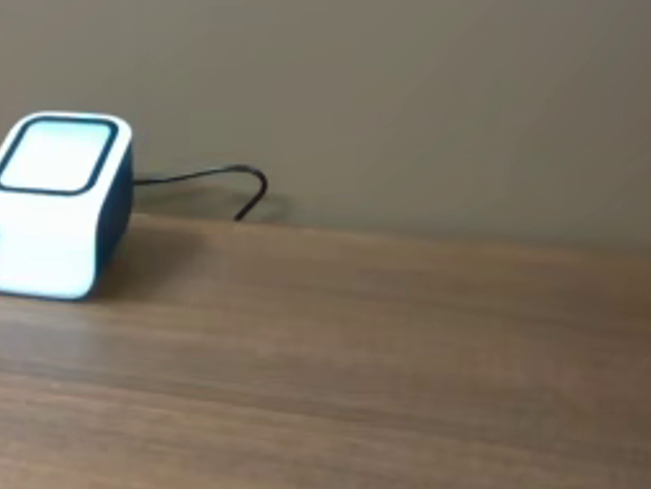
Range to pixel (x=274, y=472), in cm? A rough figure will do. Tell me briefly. Seen from the camera, pixel (x=274, y=472) lies at a depth of 38 centimeters.
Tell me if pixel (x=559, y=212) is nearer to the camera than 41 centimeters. No
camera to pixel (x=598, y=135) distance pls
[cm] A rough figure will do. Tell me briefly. Along the camera's viewing axis, pixel (x=598, y=135) is 60 centimeters out.
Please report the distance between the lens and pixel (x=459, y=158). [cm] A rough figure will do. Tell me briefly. Pixel (x=459, y=158) lies at roughly 62 centimeters from the camera.
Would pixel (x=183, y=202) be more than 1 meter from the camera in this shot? No
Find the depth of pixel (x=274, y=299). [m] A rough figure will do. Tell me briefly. Seen from the camera, pixel (x=274, y=299) lies at a depth of 0.53 meters.
